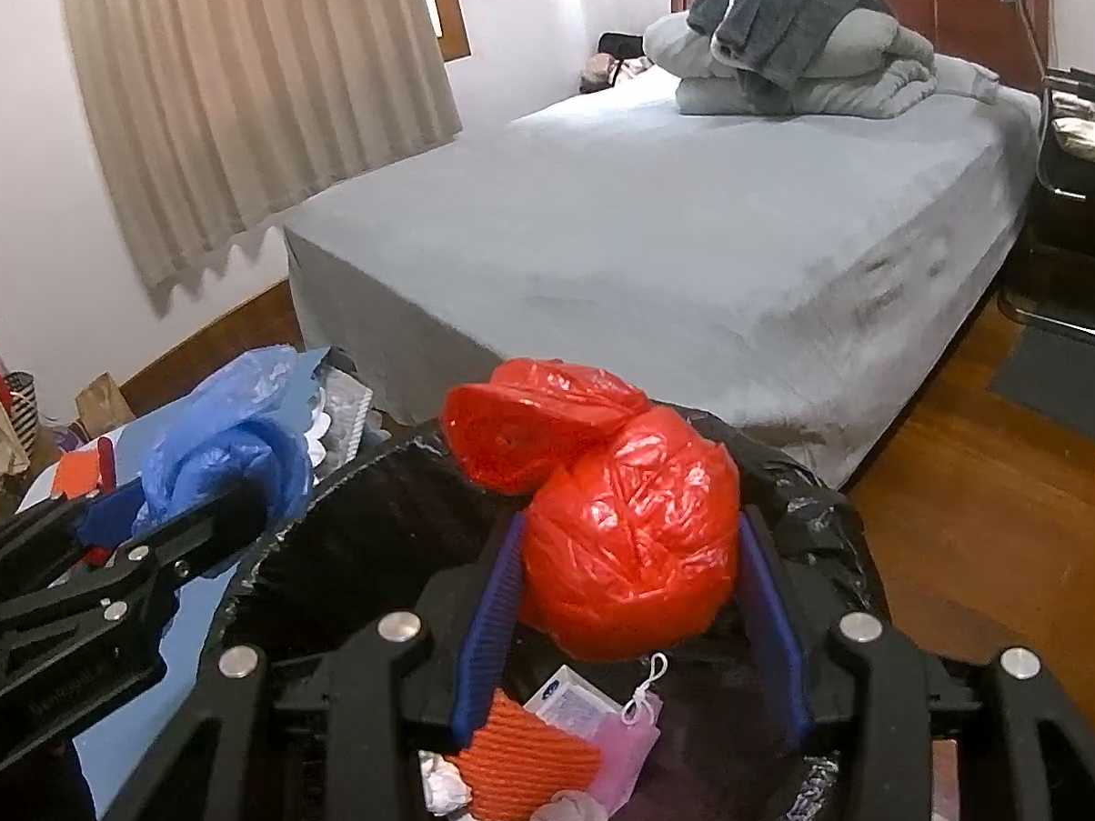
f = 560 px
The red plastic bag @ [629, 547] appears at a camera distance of 103 millimeters.
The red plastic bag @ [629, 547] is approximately 43 millimeters in width.
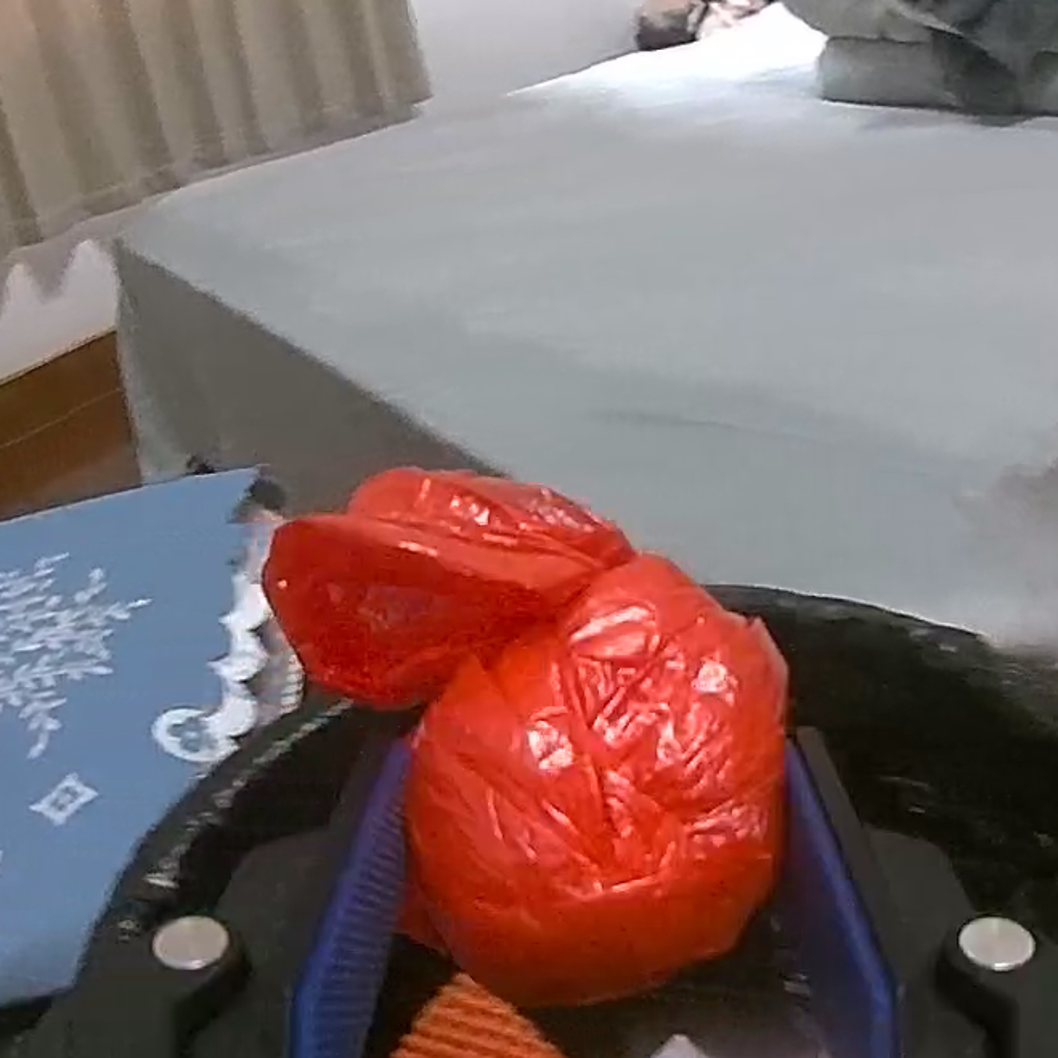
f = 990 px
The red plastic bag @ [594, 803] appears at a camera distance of 102 millimeters.
